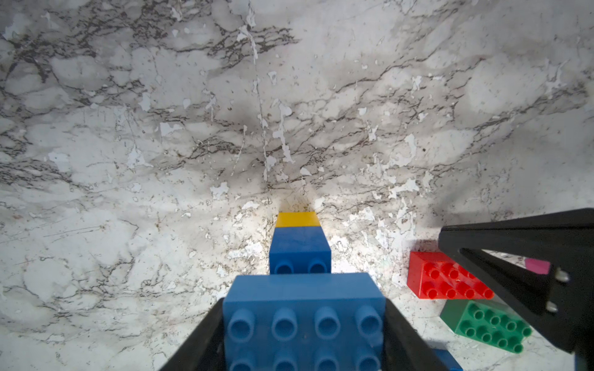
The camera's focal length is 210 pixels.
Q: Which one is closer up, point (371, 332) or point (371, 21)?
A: point (371, 332)
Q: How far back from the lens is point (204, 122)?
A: 169 millimetres
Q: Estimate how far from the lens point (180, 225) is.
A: 180 millimetres
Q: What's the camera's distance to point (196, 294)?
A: 190 millimetres
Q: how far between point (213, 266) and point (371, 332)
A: 154 millimetres
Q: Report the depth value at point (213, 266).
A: 187 millimetres
